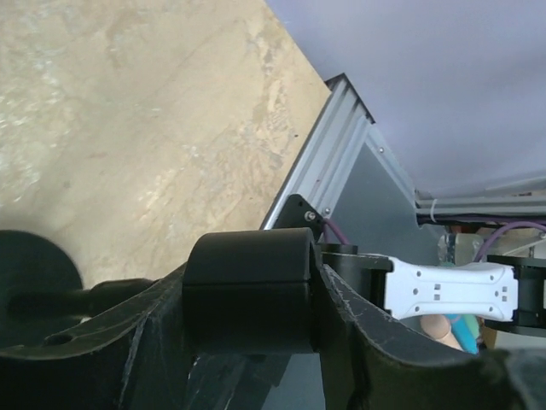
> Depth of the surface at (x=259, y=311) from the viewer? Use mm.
~115 mm
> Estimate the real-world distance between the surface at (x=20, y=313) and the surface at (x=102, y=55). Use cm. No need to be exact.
~22 cm
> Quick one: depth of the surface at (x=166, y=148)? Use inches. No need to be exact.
~14 in
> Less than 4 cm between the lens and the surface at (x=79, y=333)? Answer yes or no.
no
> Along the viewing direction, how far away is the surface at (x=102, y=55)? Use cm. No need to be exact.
~33 cm
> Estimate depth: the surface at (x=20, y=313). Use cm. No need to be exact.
~27 cm
